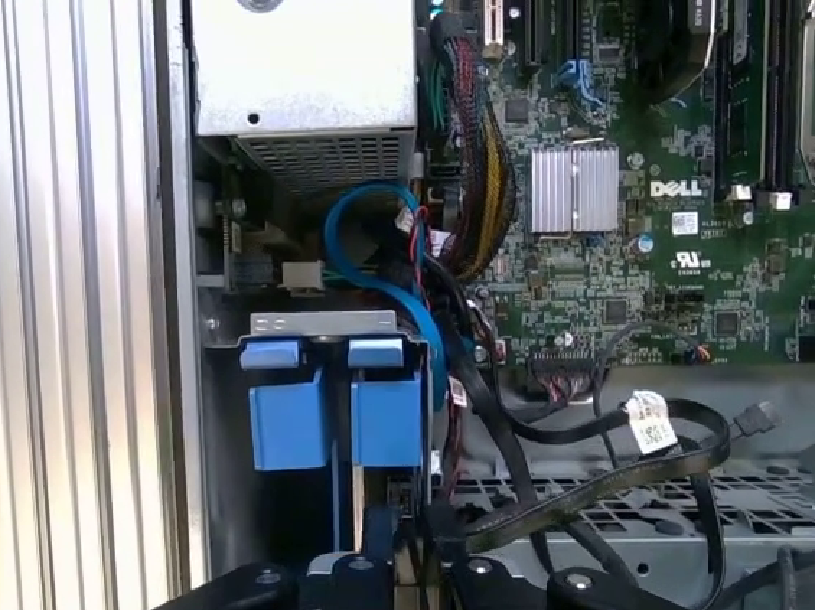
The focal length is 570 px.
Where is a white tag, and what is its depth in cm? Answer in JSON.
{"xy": [651, 421], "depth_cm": 19.5}
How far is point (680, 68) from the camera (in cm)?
23.3
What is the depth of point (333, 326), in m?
0.172
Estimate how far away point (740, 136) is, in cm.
27.2
